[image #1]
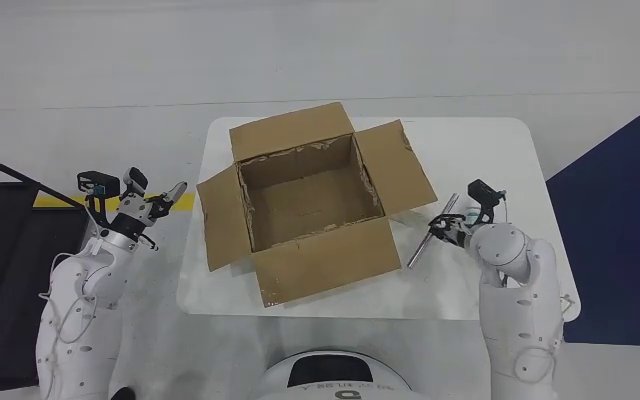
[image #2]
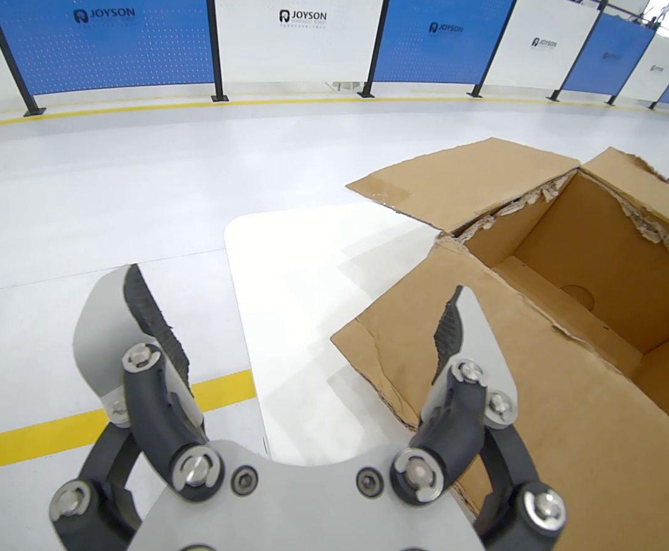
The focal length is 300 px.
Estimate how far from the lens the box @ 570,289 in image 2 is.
1.5 feet

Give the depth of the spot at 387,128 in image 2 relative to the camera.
8.2 feet

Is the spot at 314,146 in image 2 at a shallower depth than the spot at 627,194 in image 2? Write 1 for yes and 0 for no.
0

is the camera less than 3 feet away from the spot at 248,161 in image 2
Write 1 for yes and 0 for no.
0

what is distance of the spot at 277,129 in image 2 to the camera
7.1 feet

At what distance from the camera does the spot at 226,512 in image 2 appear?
0.2 feet

